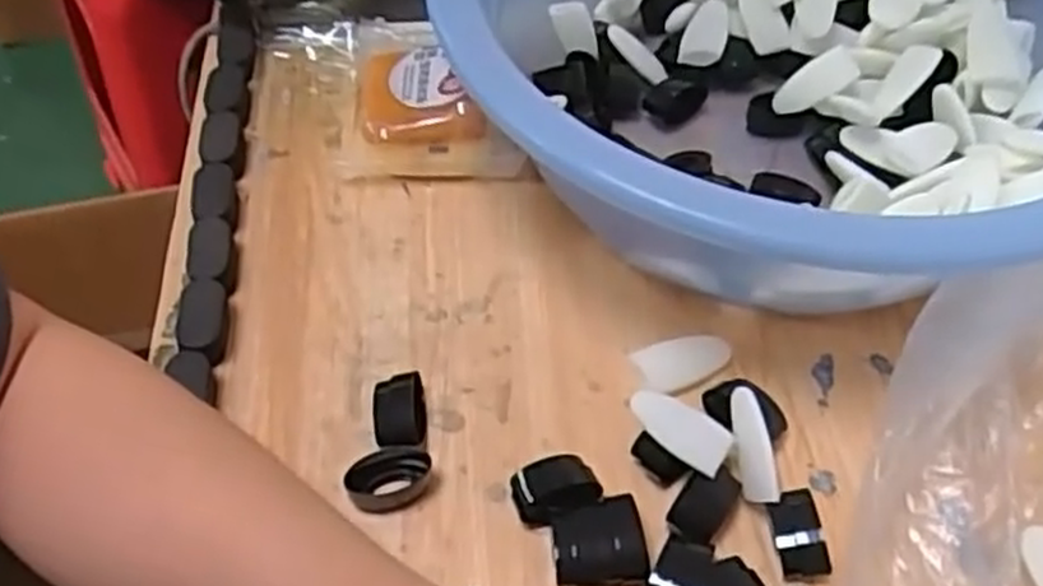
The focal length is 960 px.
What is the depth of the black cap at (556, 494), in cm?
38.0
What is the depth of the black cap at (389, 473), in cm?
38.0
